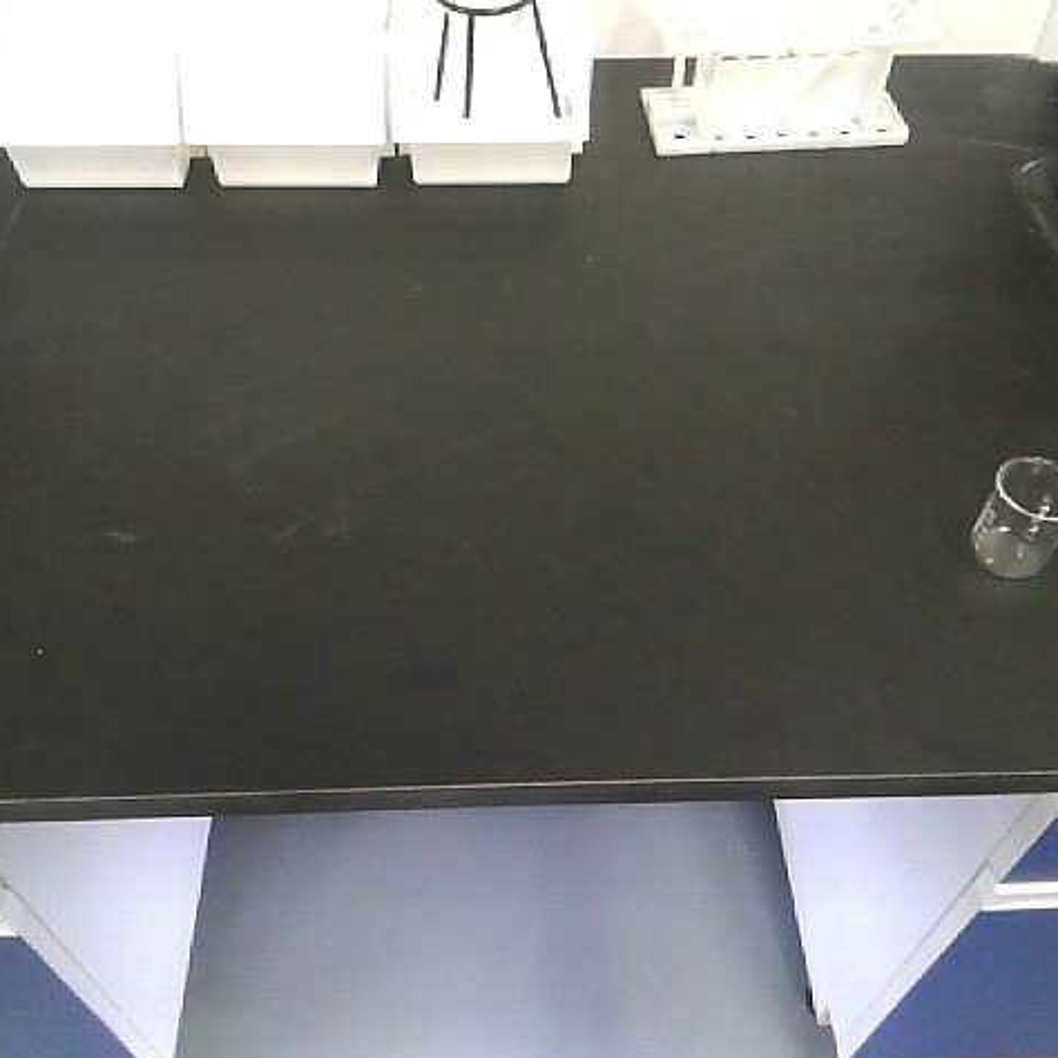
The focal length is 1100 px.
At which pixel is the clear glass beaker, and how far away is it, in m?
(1016, 532), 0.660 m
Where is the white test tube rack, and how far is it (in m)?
(748, 74), 0.931 m
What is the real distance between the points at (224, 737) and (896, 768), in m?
0.35
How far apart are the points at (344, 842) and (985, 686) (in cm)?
93.9
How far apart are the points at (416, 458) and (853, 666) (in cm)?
30.1
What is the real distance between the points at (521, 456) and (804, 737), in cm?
25.4
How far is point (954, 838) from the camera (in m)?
0.82
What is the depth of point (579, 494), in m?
0.69
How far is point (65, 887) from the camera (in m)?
0.82
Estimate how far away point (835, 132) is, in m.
0.96
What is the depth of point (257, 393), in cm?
75.2
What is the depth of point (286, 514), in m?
0.68
